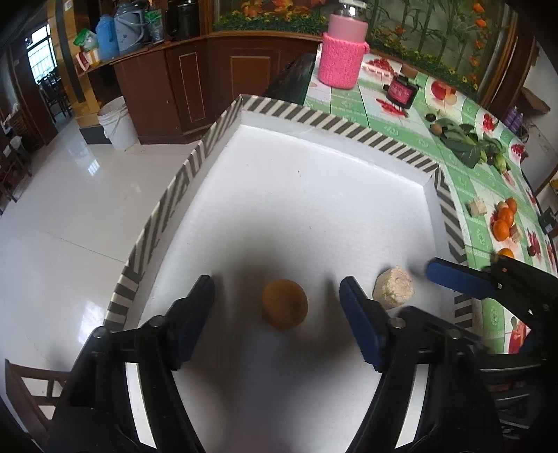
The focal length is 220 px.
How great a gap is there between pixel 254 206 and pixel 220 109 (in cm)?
136.9

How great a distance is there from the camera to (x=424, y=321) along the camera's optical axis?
77 millimetres

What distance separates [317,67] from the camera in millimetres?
375

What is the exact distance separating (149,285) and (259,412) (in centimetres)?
10.0

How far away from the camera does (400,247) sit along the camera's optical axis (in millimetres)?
159

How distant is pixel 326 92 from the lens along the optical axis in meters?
0.31

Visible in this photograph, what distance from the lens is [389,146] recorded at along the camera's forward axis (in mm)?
186

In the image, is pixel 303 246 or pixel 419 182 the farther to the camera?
pixel 419 182

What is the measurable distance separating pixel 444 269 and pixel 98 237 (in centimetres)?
138.4

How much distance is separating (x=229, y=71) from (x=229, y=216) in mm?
1248

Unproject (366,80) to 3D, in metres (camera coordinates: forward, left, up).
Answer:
(0.377, -0.206, 0.338)

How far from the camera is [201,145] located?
0.14 metres

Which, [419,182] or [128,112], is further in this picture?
[128,112]

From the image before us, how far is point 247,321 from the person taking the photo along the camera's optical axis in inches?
4.66

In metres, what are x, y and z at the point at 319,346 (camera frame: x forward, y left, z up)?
(0.116, -0.026, -0.073)

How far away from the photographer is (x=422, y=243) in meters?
0.16

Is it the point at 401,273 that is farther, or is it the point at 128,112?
the point at 128,112
